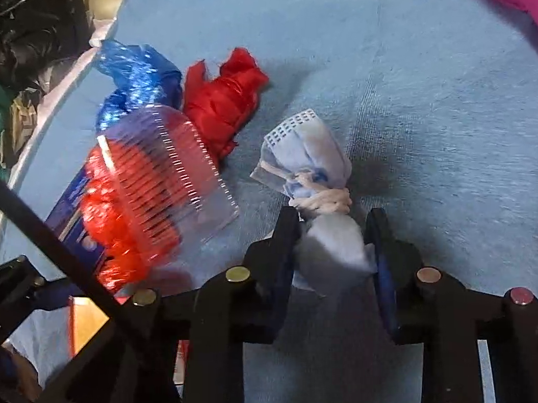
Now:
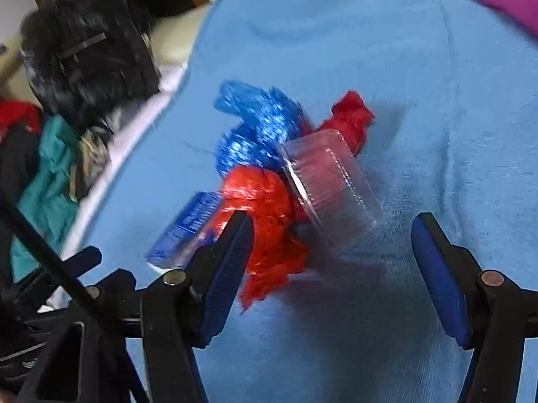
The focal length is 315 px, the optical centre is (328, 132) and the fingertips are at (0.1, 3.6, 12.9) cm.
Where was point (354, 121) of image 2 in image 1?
[238, 85]
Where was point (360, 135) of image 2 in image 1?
[247, 101]
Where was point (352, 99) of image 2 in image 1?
[240, 58]
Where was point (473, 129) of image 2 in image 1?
[389, 102]
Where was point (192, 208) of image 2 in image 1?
[78, 182]
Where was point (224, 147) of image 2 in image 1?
[100, 116]
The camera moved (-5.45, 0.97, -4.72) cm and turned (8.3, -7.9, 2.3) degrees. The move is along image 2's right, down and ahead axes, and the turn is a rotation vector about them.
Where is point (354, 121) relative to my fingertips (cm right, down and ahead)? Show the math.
Same point in image 1: (238, 85)
Lens distortion: small
Without the rotation = (238, 85) rotated by (-8.3, 7.9, -2.3) degrees = (283, 134)
Disparity in x = 283 − 354 = -71 px
Pixels from centre = 283 − 328 = -45 px
Depth = (focal length × move right − pixels from centre × move ahead) / disparity = (315 × (-5.45) − (-45) × (-4.72)) / (-71) = (-1716.75 − 212.4) / (-71) = -1929.15 / (-71) = 27.2 cm
Right of the camera = (x − centre x) × depth / focal length = (354 − 328) × 27.2 / 315 = 2.2 cm
Down from the camera = (y − centre y) × depth / focal length = (121 − 132) × 27.2 / 315 = -0.9 cm
Offset = (right, down, depth) − fingertips = (2.2, -0.9, 27.2) − (0.1, 3.6, 12.9) = (2.1, -4.5, 14.3) cm
Between the fingers? no
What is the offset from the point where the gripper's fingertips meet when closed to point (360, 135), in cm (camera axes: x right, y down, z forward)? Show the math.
Same point in image 1: (247, 101)
Lens distortion: small
Without the rotation = (247, 101) rotated by (-8.3, 7.9, -2.3) degrees = (292, 149)
Disparity in x = 292 − 360 = -68 px
Pixels from centre = 292 − 328 = -36 px
Depth = (focal length × move right − pixels from centre × move ahead) / disparity = (315 × (-5.45) − (-36) × (-4.72)) / (-68) = (-1716.75 − 169.92) / (-68) = -1886.67 / (-68) = 27.7 cm
Right of the camera = (x − centre x) × depth / focal length = (360 − 328) × 27.7 / 315 = 2.8 cm
Down from the camera = (y − centre y) × depth / focal length = (135 − 132) × 27.7 / 315 = 0.3 cm
Offset = (right, down, depth) − fingertips = (2.8, 0.3, 27.7) − (0.1, 3.6, 12.9) = (2.7, -3.3, 14.8) cm
Between the fingers? no
